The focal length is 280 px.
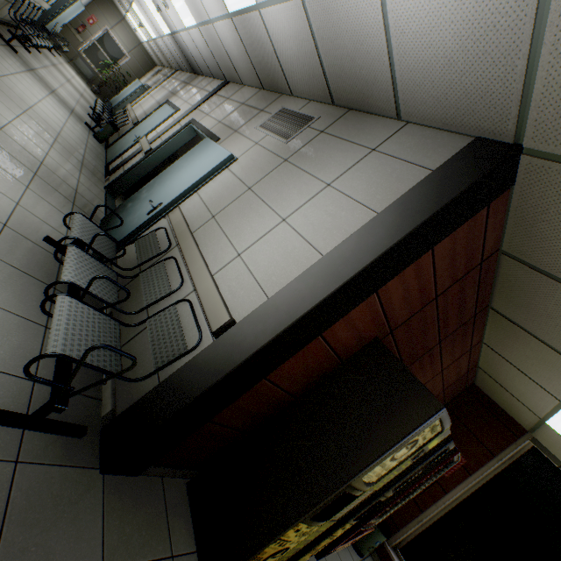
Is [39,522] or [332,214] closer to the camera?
[39,522]

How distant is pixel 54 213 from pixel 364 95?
3.62 meters

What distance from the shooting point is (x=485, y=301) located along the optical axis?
121 inches

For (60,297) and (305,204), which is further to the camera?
(305,204)

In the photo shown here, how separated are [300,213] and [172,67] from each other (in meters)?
12.0

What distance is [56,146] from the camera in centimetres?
473

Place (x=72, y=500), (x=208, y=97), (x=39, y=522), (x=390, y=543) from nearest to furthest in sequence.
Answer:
(x=39, y=522) → (x=72, y=500) → (x=390, y=543) → (x=208, y=97)

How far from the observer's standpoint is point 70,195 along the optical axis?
3971mm

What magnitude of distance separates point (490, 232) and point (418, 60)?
1.38 m

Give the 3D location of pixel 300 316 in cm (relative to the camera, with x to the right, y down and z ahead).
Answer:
(12, 22, 174)

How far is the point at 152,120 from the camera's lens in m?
7.14

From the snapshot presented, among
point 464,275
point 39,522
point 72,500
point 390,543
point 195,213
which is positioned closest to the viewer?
point 39,522

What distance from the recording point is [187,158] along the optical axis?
400 centimetres

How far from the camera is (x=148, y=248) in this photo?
2.94m

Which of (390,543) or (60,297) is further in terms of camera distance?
(390,543)

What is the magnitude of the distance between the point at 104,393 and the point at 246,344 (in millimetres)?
1266

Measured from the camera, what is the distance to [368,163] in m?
2.33

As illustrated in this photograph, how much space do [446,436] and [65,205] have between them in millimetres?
4981

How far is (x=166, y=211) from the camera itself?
3172 mm

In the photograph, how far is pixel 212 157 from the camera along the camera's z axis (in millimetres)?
3404

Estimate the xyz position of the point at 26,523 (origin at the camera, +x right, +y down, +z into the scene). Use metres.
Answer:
(-1.18, 1.13, 1.30)

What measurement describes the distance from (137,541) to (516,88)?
3.37 metres

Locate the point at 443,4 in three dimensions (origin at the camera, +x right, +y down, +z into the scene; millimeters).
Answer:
(914, -1550, 1577)
